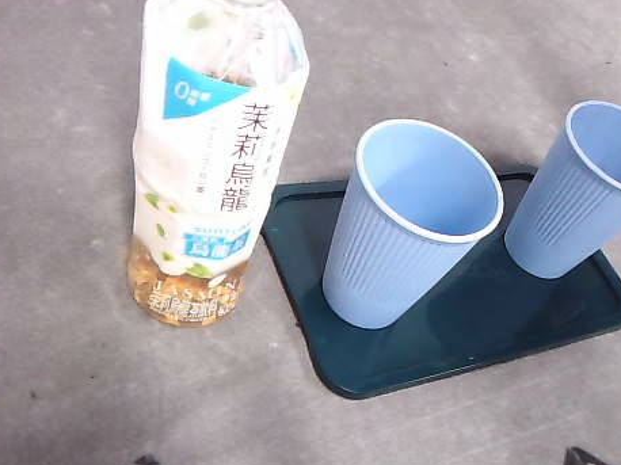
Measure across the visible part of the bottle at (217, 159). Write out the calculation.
Actual size ≈ 6.2 cm
Endpoints: (133, 153), (281, 164)
Size in the image = √((281 - 133)² + (164 - 153)²) = 148 px
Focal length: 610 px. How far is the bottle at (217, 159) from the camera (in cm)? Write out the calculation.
Distance from the camera = focal length · actual size / size in the image = 610 · 6.2 / 148 = 25.6 cm
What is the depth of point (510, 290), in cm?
44.5
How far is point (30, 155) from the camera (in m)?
0.379
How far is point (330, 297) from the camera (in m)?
0.379
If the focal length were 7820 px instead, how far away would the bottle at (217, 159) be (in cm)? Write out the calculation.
Distance from the camera = focal length · actual size / size in the image = 7820 · 6.2 / 148 = 327.6 cm
